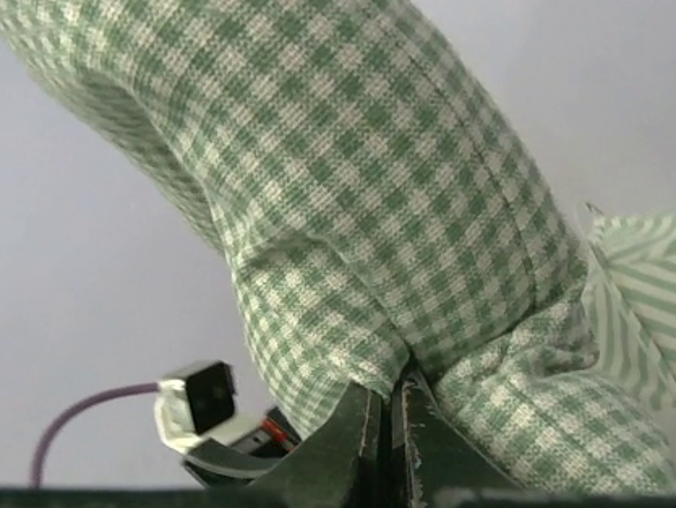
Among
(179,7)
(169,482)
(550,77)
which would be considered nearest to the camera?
(179,7)

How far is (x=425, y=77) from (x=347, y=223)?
35mm

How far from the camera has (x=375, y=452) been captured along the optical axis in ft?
0.294

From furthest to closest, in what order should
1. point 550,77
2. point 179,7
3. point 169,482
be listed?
1. point 169,482
2. point 550,77
3. point 179,7

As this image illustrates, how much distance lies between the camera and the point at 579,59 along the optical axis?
719 mm

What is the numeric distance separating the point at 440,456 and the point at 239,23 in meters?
0.096

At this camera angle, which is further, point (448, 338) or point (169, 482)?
point (169, 482)

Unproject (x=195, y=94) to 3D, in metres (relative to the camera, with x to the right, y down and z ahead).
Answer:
(-0.030, -0.034, 0.142)

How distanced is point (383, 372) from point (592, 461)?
50 millimetres

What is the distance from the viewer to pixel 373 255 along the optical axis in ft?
0.457

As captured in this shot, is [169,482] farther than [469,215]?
Yes

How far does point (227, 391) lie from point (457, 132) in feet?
1.080

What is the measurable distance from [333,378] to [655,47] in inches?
26.60

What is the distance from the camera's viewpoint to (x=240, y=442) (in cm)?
39.8

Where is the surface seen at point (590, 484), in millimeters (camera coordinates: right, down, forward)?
(54, 49, 129)

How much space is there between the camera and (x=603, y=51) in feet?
2.293

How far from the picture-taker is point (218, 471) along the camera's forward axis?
0.344 metres

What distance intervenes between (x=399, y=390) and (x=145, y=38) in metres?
0.091

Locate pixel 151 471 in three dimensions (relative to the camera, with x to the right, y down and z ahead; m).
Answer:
(-0.256, 0.300, 0.878)

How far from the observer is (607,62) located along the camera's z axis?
0.707 metres

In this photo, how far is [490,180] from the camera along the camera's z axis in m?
0.140

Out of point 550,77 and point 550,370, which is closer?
point 550,370

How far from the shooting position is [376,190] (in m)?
0.138
